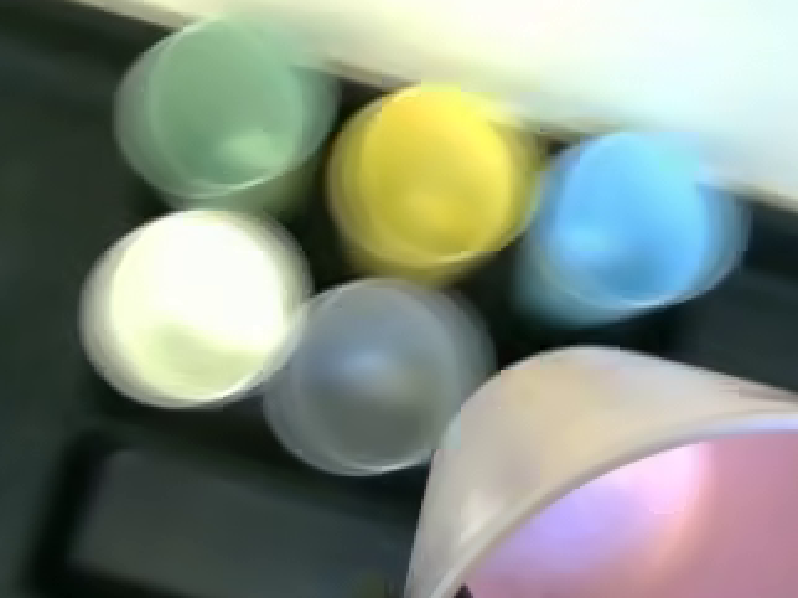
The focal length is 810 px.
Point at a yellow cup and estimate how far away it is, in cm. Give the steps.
Position in the image: (434, 157)
Edge pixels: (412, 278), (450, 88)
Size in pixels = sqrt((450 - 412)^2 + (278 - 88)^2) = 194 px
Actual size: about 8.3 cm
Depth = focal length * actual size / size in pixels = 810 * 8.3 / 194 = 34.7 cm
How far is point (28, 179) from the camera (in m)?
0.404
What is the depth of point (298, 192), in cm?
36.0
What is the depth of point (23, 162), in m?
0.405
